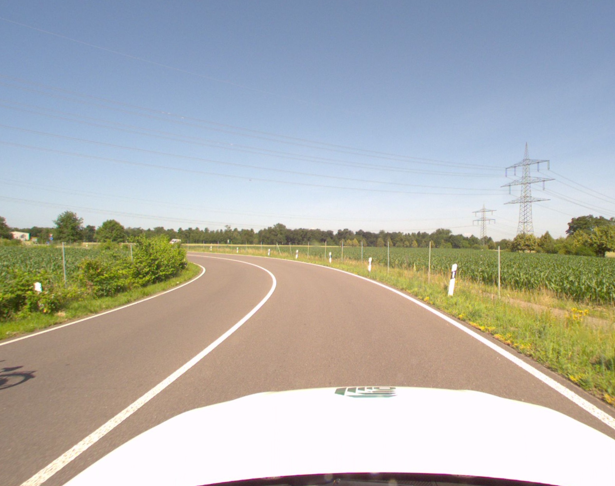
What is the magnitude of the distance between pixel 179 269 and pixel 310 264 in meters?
10.6

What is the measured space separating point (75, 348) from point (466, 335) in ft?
21.6

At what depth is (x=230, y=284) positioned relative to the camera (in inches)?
711

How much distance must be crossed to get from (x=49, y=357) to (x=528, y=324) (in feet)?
25.9

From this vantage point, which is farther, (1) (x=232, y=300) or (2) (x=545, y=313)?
(1) (x=232, y=300)

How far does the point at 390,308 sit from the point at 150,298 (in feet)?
30.1

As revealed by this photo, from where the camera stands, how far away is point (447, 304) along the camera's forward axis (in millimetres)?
8643

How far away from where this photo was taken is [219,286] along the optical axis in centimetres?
1752

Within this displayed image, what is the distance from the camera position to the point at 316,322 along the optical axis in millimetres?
7651

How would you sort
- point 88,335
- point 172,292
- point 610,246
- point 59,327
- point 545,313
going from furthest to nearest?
point 610,246 > point 172,292 > point 59,327 > point 88,335 > point 545,313

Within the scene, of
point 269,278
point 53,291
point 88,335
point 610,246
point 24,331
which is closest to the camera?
point 24,331

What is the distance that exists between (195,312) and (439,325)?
20.7 ft

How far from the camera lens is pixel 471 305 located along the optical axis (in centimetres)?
753

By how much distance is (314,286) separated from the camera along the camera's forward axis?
48.8 ft

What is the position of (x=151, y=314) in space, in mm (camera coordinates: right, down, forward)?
(-3923, 1831, 10331)

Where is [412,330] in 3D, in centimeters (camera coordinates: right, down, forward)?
(192, 156, 650)

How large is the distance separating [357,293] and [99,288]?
29.4 ft

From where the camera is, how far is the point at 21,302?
5.13 m

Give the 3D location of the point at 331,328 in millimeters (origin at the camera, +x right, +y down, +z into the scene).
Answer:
(504, 1604, 7107)

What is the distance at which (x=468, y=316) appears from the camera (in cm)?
715

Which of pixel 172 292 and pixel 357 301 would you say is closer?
pixel 357 301

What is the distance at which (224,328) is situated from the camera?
781cm
